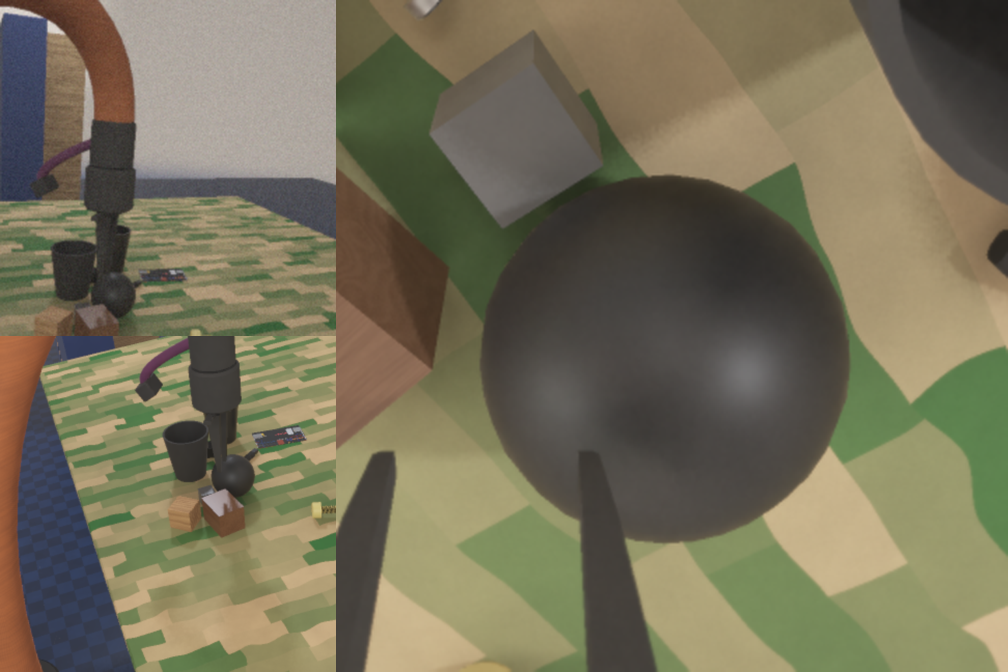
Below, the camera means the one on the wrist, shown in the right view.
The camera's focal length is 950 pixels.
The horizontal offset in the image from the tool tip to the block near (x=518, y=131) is 0.4 cm right.
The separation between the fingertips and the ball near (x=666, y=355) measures 3.1 cm.
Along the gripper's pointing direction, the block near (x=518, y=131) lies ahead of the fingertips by 4.9 cm.
